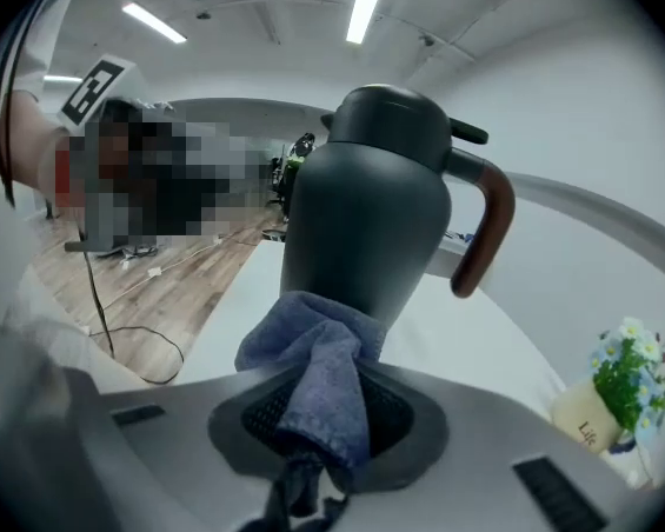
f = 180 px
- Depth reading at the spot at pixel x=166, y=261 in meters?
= 1.348
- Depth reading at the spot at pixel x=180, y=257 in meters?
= 1.478
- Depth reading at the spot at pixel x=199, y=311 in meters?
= 1.020
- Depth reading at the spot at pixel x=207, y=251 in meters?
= 1.679
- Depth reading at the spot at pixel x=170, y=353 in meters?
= 0.719
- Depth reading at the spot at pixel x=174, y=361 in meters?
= 0.697
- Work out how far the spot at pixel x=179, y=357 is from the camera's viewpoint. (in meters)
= 0.730
